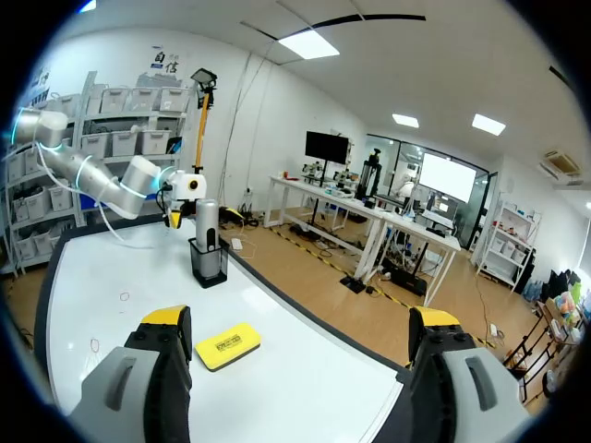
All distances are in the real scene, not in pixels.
<question>distance between the point at (314,155) and the point at (402,237)?</question>
<answer>1.87 metres</answer>
<question>depth from camera for the point at (378,298)</question>
<answer>1.70 metres</answer>
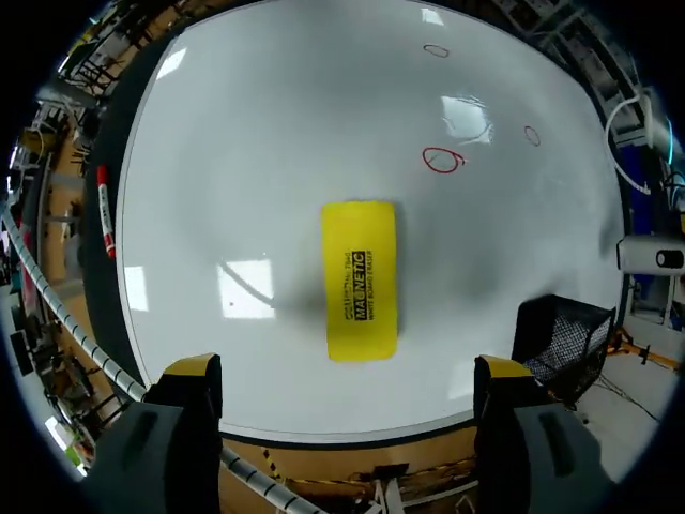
<question>distance between the point at (270,300) and the point at (238,207)?</question>
<answer>0.08 metres</answer>
<question>depth from camera for the point at (270,300)</question>
<answer>0.17 metres</answer>
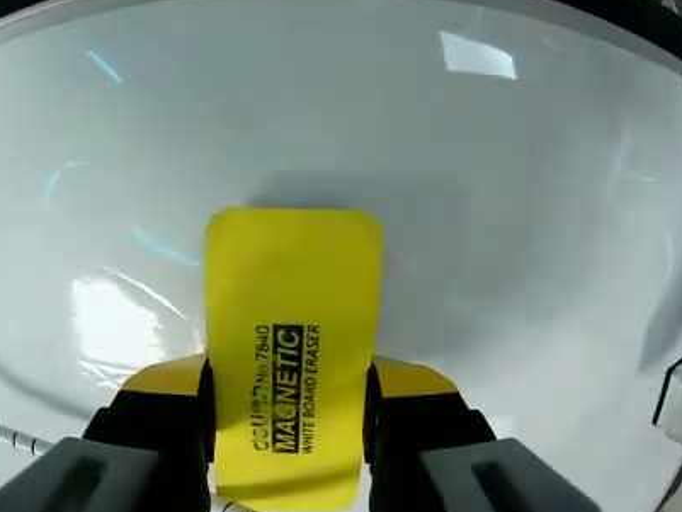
<question>distance between the point at (526,434) and the point at (539,186)?</question>
<answer>0.12 metres</answer>
<question>depth from camera for the point at (118,198)</question>
<answer>0.11 metres</answer>
